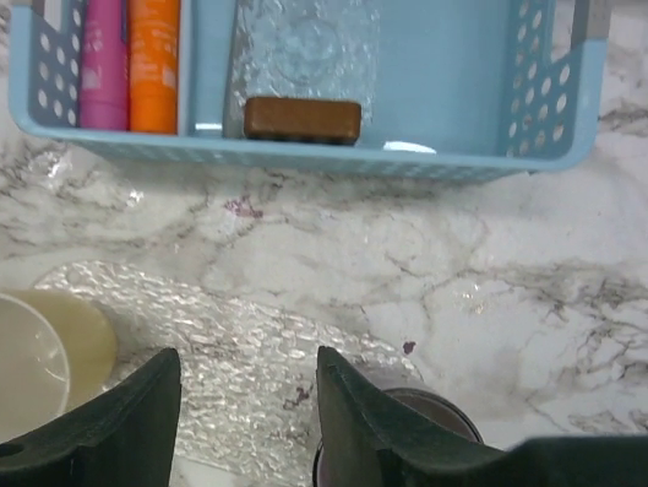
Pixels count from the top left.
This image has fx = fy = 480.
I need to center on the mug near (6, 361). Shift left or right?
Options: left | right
left
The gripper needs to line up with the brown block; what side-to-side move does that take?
9 millimetres to the right
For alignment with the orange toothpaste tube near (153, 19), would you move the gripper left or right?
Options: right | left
left
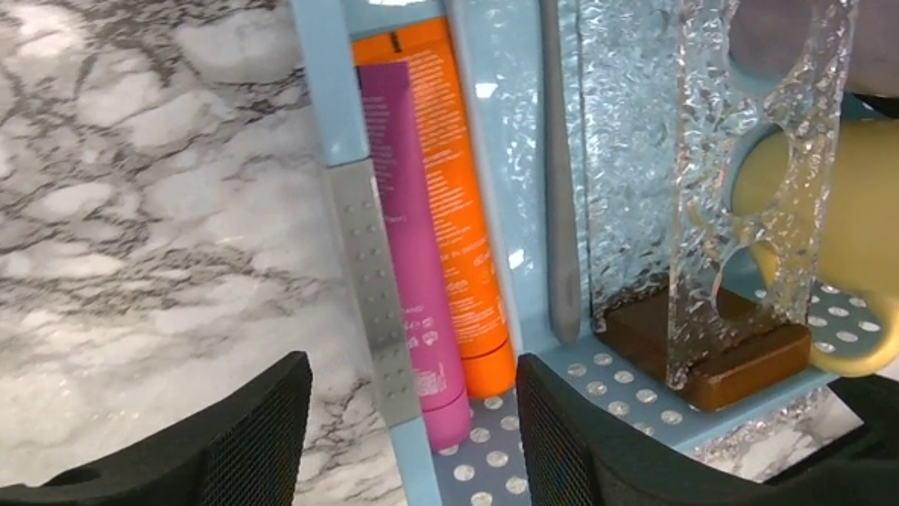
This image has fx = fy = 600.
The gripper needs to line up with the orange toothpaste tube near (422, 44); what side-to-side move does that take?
1 millimetre to the right
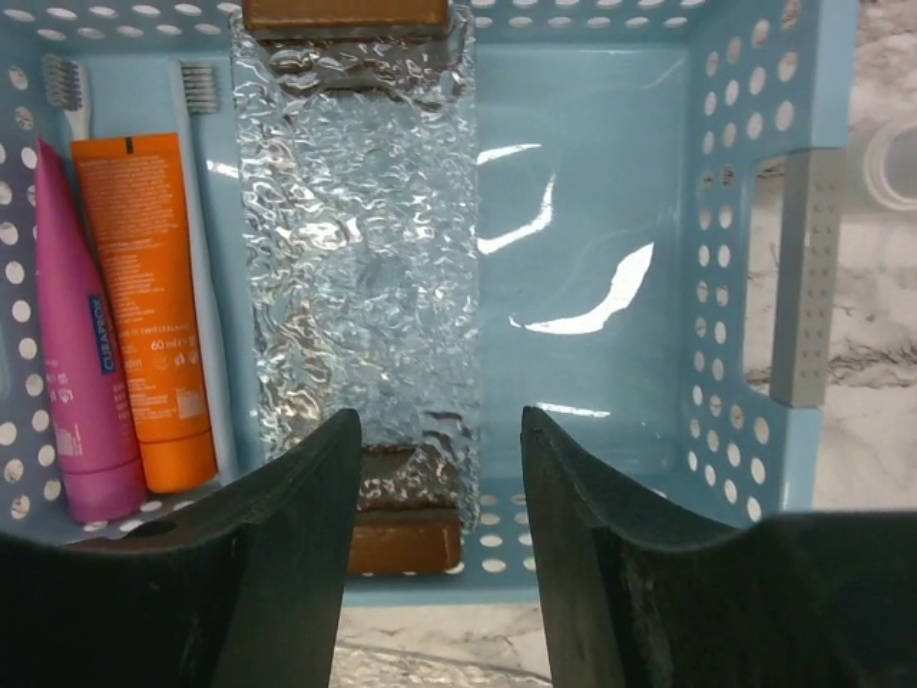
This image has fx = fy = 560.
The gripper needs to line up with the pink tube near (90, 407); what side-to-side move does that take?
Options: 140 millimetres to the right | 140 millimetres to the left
140 millimetres to the left
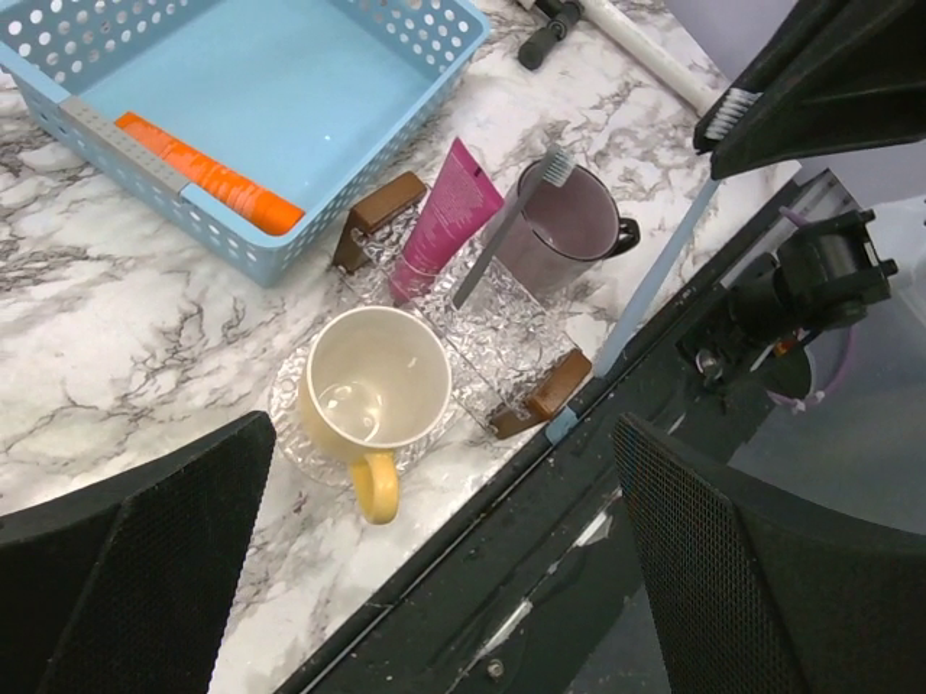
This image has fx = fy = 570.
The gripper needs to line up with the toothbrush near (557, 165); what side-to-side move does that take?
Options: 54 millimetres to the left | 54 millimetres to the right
54 millimetres to the right
